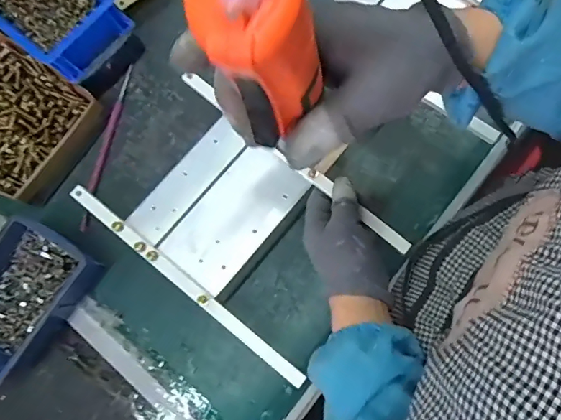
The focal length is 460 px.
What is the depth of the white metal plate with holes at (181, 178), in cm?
47.1
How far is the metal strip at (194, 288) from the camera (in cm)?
44.2
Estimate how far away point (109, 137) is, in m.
0.526
